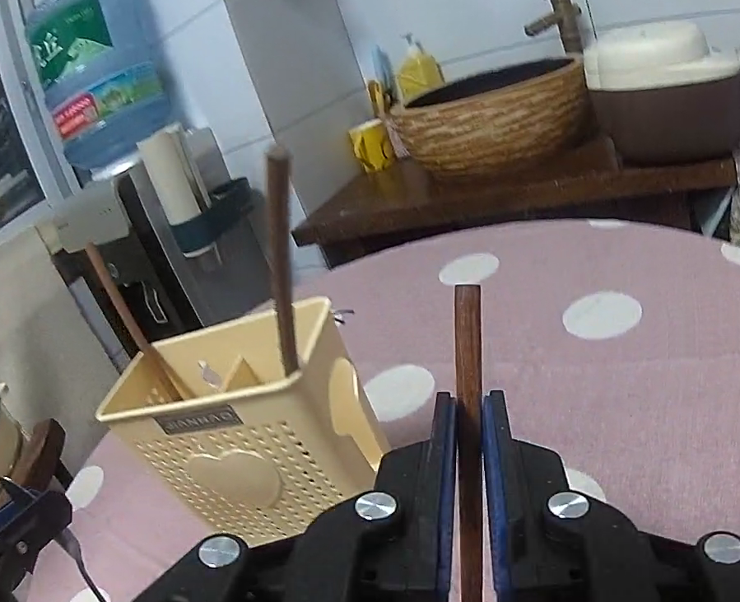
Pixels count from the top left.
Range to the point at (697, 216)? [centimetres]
About 67.8 cm.

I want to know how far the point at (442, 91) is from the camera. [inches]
About 39.2 in.

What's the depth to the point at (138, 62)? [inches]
About 34.1 in.

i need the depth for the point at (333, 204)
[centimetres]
About 103.1 cm.

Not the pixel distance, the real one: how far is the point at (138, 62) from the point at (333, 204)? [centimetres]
About 51.7 cm.

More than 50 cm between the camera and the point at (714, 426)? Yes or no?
No.

